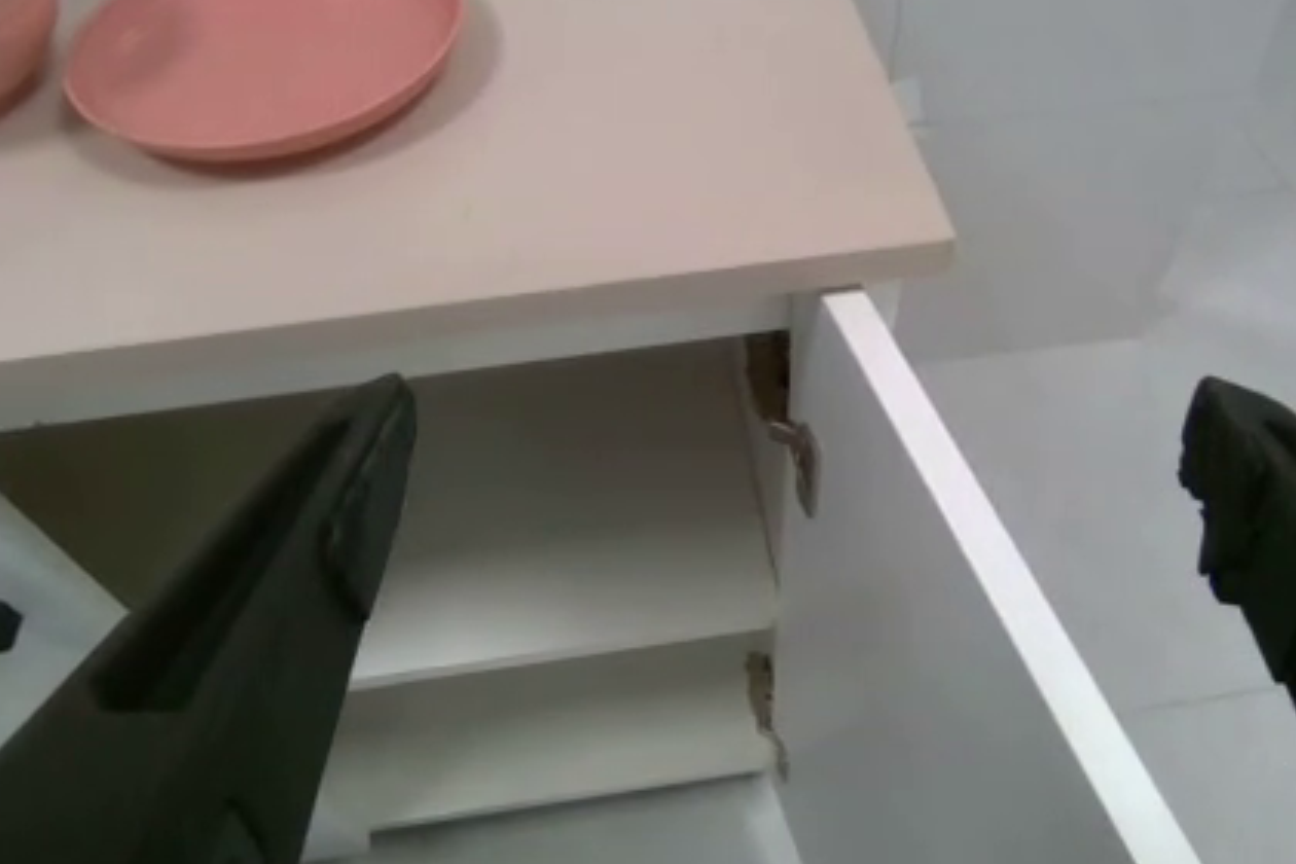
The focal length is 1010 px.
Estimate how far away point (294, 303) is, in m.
0.351
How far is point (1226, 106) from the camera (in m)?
1.104
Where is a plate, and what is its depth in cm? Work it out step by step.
Location: (263, 47)
Opposite edges: (67, 80), (460, 14)
Span in the image = sqrt((460 - 67)^2 + (80 - 14)^2) = 399 px
Actual span ≈ 16.4 cm
Depth = focal length * actual span / span in the image = 1010 * 16.4 / 399 = 41.5 cm
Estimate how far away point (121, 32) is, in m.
0.448
